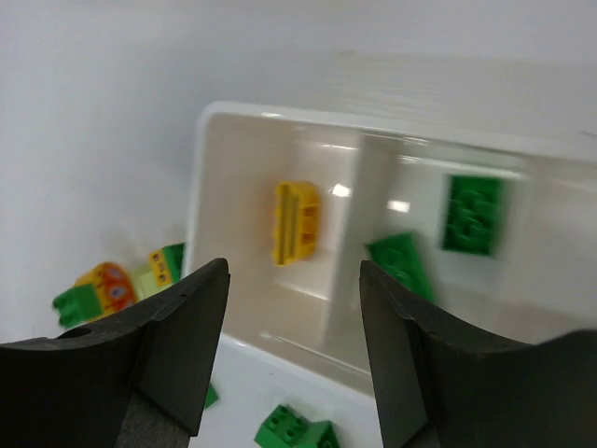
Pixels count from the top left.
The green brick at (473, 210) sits 129 mm from the gripper's fingertips.
